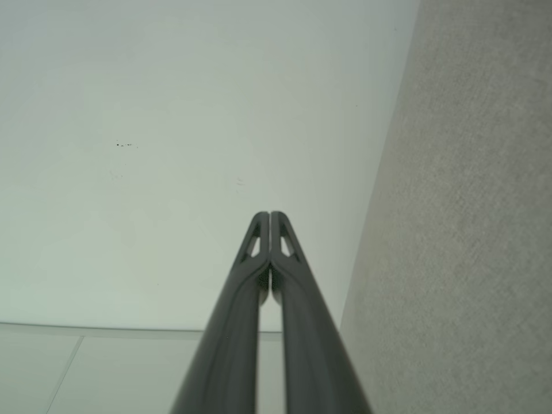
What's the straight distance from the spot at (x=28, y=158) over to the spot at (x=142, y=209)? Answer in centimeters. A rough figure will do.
22 cm
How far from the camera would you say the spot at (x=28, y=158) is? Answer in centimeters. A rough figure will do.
48 cm
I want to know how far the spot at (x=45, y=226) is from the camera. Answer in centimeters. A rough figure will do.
55 cm
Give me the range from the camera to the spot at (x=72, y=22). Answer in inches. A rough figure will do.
15 in
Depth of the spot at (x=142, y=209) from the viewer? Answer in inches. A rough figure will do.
21 in
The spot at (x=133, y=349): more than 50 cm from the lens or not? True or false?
true
